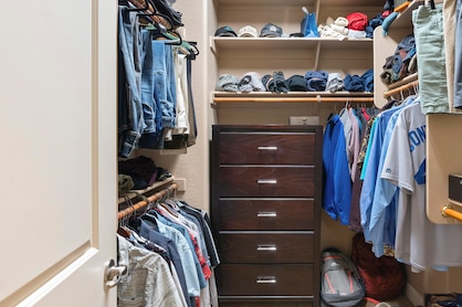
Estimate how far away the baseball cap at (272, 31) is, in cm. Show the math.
Edge pixels: (260, 30), (282, 31)
Physical size ≈ 16.9 cm
Size in the image = √((282 − 260)² + (31 − 30)²) = 22 px
Focal length ≈ 320 px
Depth = focal length × physical size / size in the image = 320 × 16.9 / 22 = 245.8 cm
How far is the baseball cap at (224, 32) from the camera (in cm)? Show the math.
Edge pixels: (214, 34), (237, 35)
Physical size ≈ 17.5 cm
Size in the image = √((237 − 214)² + (35 − 34)²) = 23 px
Depth = focal length × physical size / size in the image = 320 × 17.5 / 23 = 243.5 cm
